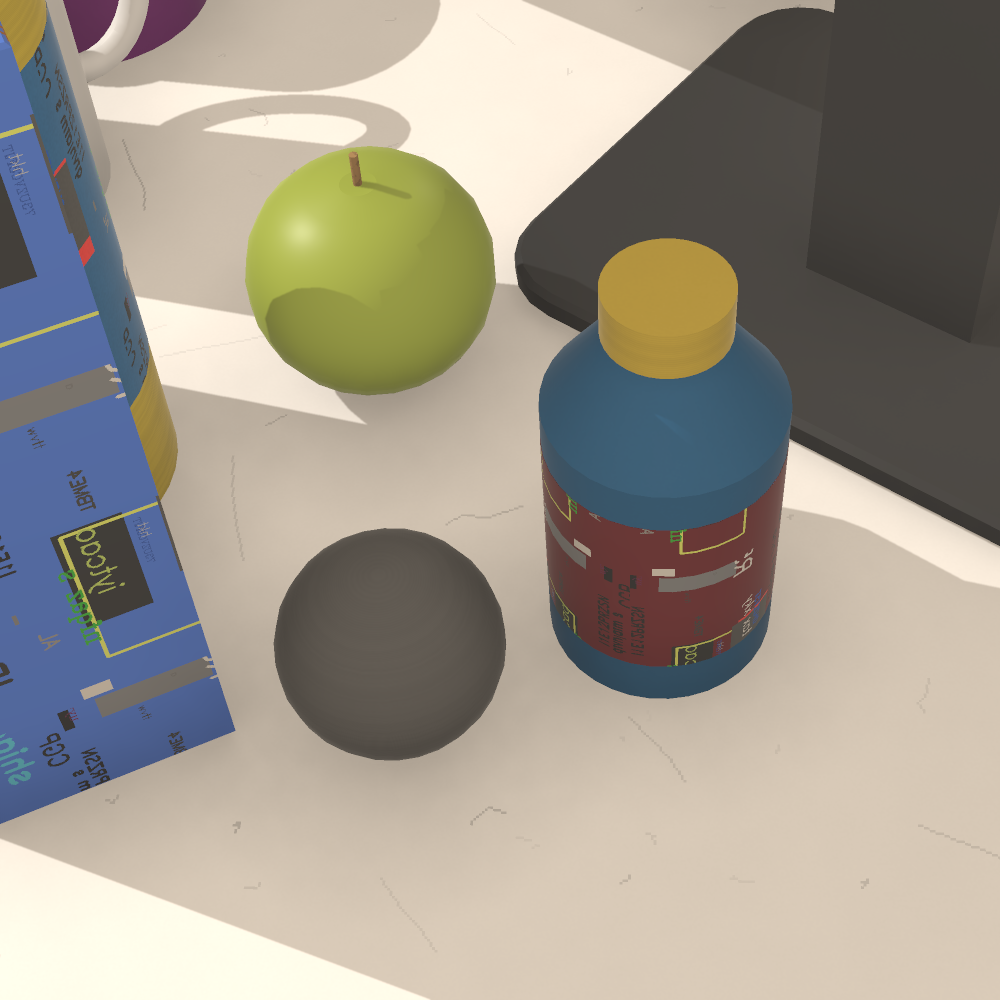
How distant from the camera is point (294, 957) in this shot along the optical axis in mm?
414

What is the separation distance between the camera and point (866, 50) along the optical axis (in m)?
0.464

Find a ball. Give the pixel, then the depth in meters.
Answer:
(389, 644), 0.405 meters

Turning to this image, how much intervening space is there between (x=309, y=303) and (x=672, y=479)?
138mm

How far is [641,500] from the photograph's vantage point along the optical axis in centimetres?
39.1

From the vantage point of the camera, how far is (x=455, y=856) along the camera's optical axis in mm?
428

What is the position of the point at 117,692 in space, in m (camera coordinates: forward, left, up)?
(0.421, 0.091, -0.046)

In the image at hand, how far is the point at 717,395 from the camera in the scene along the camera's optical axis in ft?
1.262

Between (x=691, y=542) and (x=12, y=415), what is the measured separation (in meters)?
0.152

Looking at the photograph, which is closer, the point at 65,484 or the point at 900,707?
the point at 65,484

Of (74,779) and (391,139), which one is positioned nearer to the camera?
(74,779)

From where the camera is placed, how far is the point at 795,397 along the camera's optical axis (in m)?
0.501

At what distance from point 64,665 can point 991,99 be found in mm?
268

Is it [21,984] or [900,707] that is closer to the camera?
[21,984]

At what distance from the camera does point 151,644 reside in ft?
1.356

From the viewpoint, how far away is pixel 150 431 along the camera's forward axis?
1.598 feet

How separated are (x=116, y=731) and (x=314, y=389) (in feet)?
0.447

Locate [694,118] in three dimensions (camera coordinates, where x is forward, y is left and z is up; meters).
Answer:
(0.580, -0.064, 0.125)
